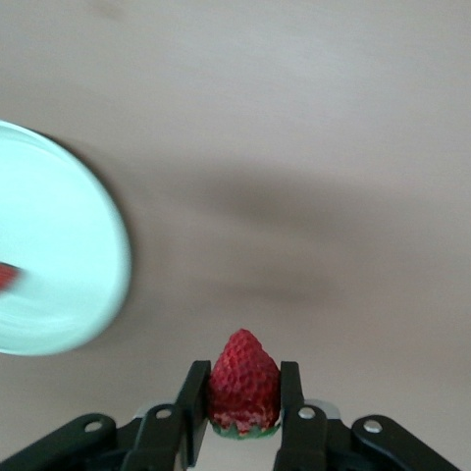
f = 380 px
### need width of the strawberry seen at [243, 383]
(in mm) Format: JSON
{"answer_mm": 26}

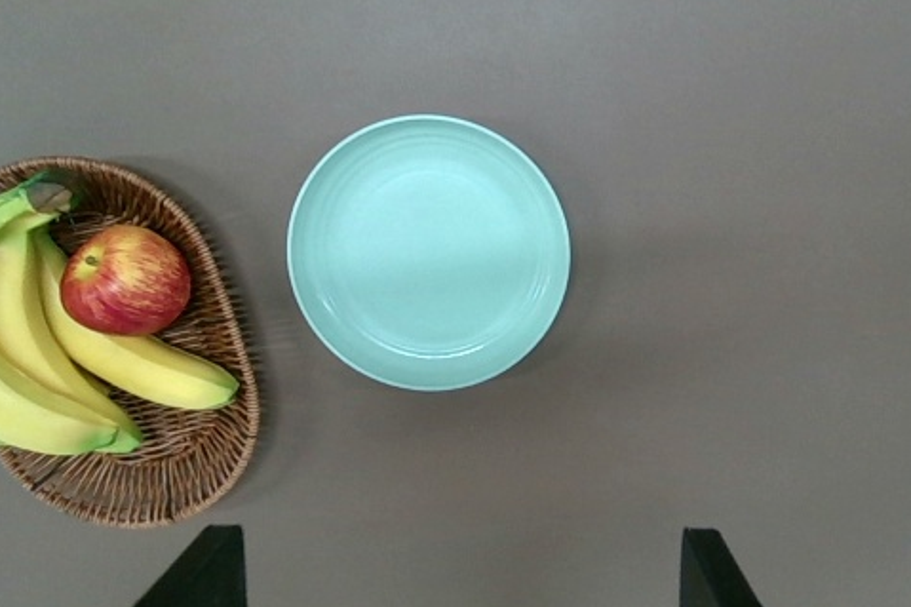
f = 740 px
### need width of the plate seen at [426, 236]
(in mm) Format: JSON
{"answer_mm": 198}

